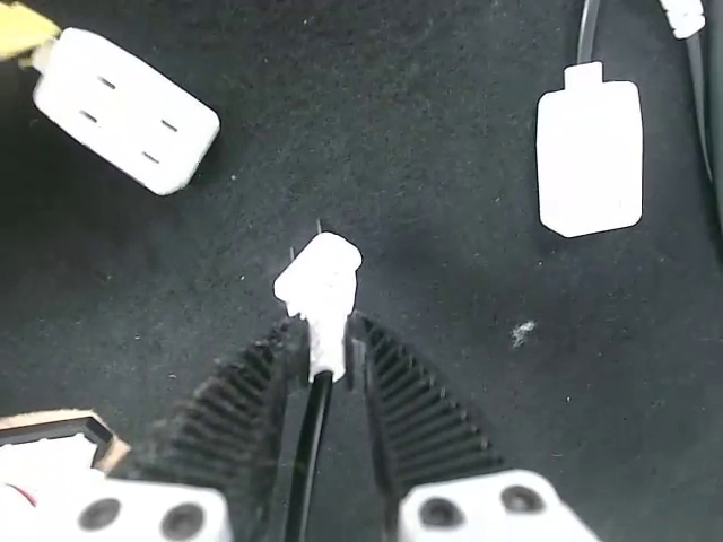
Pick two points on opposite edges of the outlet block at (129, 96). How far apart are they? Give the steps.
Actual size: about 3.2 cm
Edge pixels: (93, 150), (151, 66)
Size in pixels = sqrt((151 - 93)^2 + (150 - 66)^2) = 102 px
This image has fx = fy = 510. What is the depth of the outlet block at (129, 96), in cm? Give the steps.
Depth = focal length * actual size / size in pixels = 510 * 3.2 / 102 = 16.0 cm
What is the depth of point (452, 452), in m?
0.09
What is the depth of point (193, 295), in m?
0.20
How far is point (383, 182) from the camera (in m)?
0.19
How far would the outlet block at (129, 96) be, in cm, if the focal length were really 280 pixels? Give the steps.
Depth = focal length * actual size / size in pixels = 280 * 3.2 / 102 = 8.8 cm
